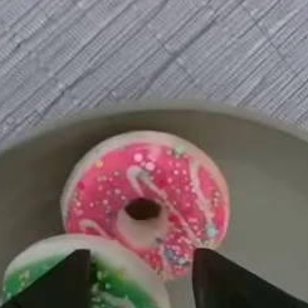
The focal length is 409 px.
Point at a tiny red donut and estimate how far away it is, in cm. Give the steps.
Pixel: (142, 205)
Edges: (78, 163), (224, 234)
Apparent span = sqrt((224 - 78)^2 + (234 - 163)^2) = 162 px
True span ≈ 4.7 cm
Depth = focal length * true span / apparent span = 409 * 4.7 / 162 = 11.9 cm
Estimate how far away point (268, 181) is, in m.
0.148
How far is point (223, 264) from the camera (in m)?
0.093
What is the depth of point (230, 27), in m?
0.144
